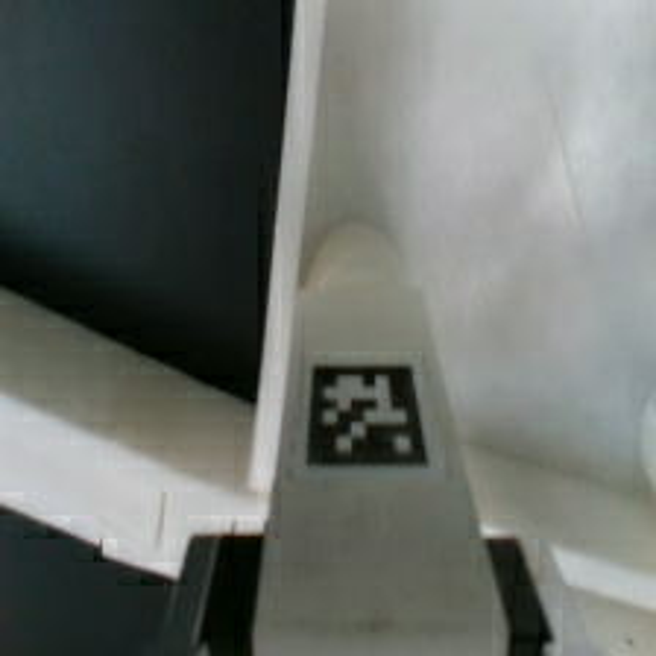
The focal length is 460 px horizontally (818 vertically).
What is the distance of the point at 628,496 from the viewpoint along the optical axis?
161mm

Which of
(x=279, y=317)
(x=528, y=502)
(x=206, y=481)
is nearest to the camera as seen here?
(x=279, y=317)

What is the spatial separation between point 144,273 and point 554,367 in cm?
13.0

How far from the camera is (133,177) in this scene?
0.444ft

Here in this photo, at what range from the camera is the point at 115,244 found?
0.140 m

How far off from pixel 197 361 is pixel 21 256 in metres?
0.054

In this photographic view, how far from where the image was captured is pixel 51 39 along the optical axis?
127mm

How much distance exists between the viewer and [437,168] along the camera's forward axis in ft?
0.440

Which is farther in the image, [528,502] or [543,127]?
[528,502]

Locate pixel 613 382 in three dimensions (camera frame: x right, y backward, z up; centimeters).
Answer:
(9.1, -15.0, -1.1)

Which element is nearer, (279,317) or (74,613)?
(279,317)

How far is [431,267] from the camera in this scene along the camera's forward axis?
0.141m

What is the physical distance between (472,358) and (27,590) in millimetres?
163

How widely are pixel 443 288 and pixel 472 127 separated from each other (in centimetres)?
2.8

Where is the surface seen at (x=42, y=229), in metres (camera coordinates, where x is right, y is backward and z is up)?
(-0.086, -0.138, 0.016)

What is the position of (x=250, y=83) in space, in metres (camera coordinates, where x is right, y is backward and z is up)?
(-0.023, -0.130, 0.038)

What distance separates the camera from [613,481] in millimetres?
159

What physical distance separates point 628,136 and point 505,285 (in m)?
0.041

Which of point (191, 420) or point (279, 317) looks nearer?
point (279, 317)

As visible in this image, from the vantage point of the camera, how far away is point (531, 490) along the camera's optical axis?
15.5 centimetres

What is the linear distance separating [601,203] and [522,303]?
27 millimetres

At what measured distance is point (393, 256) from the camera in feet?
0.446

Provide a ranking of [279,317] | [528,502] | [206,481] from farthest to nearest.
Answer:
[528,502] → [206,481] → [279,317]
